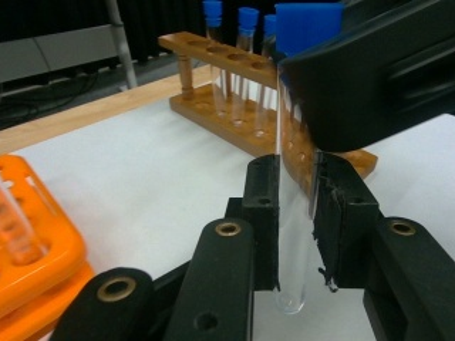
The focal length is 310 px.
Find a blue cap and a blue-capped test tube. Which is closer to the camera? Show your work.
Blue cap: pixel (307, 24), depth ≈ 6.0 cm
Blue-capped test tube: pixel (248, 13), depth ≈ 25.8 cm
Depths: 6.0 < 25.8
Closer: blue cap
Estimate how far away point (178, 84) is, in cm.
48.5
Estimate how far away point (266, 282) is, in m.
0.087
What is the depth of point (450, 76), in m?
0.068
